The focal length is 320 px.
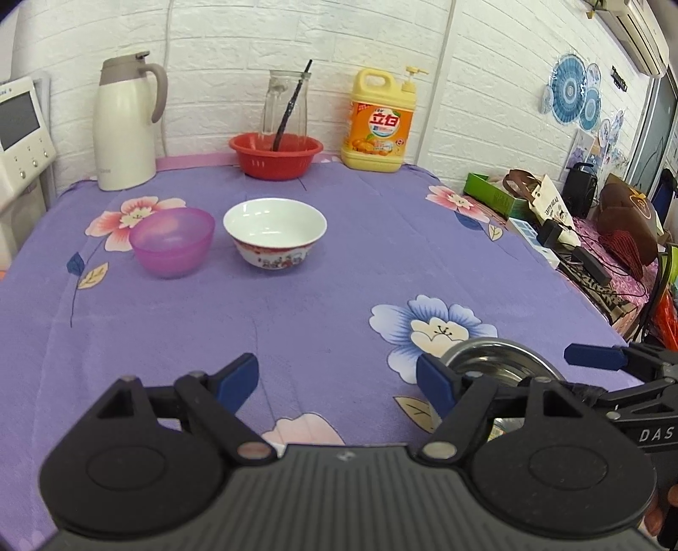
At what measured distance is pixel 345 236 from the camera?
0.424 meters

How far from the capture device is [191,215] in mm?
333

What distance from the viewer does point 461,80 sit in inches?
27.93

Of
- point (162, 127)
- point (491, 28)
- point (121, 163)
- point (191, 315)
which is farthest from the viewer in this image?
point (491, 28)

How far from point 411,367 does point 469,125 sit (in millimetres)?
834

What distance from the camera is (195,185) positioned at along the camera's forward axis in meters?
0.488

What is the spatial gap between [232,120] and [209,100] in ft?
0.237

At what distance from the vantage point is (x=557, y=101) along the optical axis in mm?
866

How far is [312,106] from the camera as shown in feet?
2.096

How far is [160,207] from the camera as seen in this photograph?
0.411m

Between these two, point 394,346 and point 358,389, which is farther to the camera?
point 394,346

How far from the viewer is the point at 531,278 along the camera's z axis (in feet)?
1.410

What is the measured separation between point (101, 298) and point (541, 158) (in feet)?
4.515

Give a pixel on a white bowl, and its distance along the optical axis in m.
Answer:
(276, 233), 0.372 m

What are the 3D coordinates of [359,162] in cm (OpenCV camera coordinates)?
(2.1, -26.2, 66.0)

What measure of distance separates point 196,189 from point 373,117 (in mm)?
382

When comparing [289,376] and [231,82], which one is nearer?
[289,376]

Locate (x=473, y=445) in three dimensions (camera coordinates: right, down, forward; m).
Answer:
(0.029, 0.039, 0.064)

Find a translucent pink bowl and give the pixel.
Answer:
(172,242)
